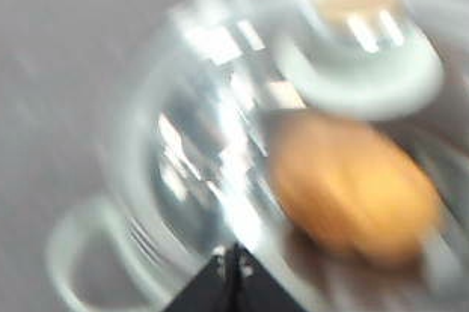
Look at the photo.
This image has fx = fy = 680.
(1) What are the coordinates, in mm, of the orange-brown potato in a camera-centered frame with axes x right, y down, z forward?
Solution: [58, 26, 346]
